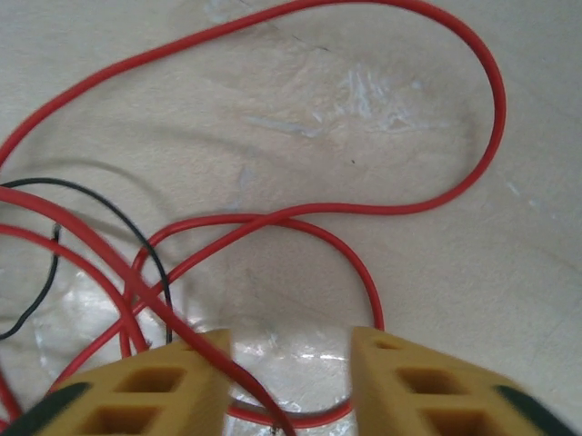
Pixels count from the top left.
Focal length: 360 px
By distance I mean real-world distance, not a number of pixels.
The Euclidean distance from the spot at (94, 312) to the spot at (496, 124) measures 0.153 m.
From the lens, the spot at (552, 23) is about 0.117 m away.
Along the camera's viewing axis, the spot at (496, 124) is 0.120 m out.
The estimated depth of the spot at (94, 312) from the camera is 0.124 m.
